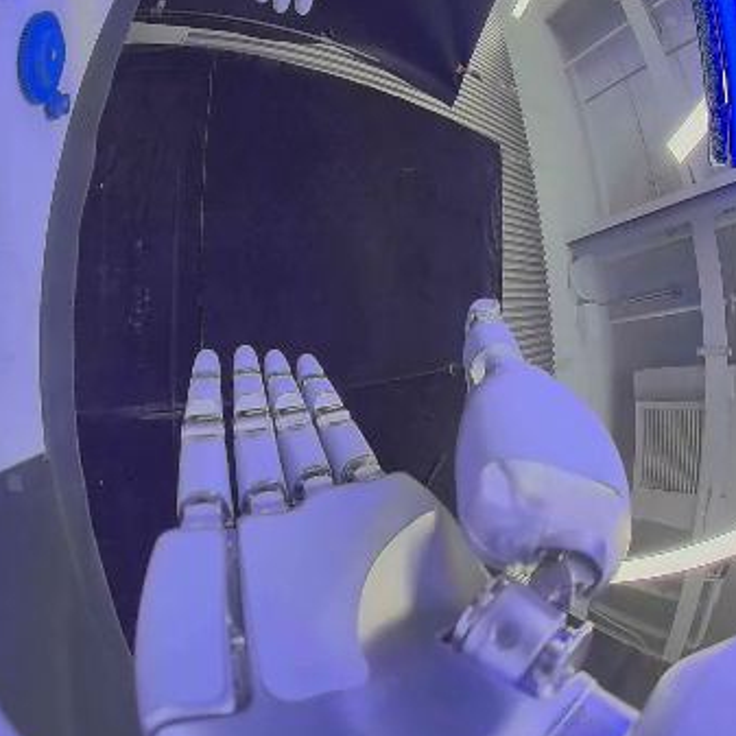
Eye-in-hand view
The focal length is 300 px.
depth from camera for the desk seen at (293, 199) Around 76 centimeters.
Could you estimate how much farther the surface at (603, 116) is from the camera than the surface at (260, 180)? 82 centimeters, approximately.
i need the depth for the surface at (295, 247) Roughly 78 centimeters from the viewpoint.
